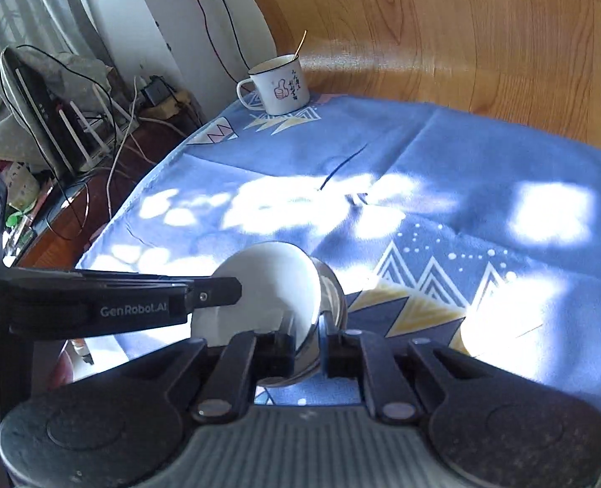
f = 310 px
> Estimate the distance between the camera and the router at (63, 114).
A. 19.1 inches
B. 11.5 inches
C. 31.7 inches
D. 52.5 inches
A
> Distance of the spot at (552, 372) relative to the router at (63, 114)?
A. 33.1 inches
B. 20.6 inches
A
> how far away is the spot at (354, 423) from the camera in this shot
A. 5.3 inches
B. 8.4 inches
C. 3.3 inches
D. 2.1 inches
D
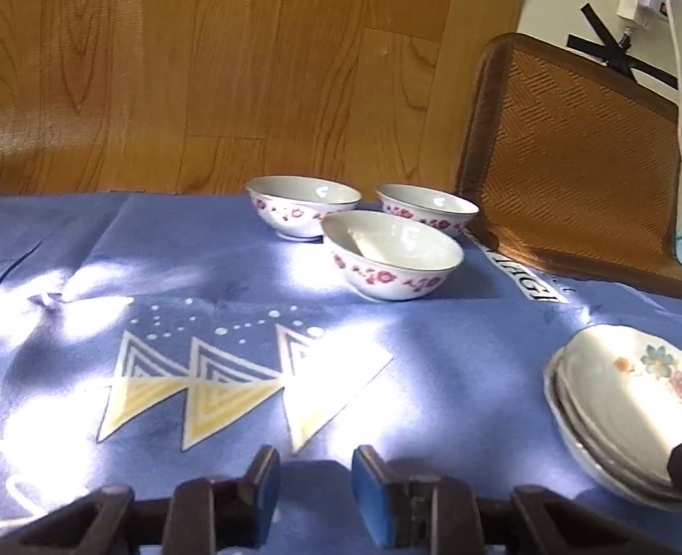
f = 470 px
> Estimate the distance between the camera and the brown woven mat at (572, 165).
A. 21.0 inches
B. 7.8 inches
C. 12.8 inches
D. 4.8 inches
A
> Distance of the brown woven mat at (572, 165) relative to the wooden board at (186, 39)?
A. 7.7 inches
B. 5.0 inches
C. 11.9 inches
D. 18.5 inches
D
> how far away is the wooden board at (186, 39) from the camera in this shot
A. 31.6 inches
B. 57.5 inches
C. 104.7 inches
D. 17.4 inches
D
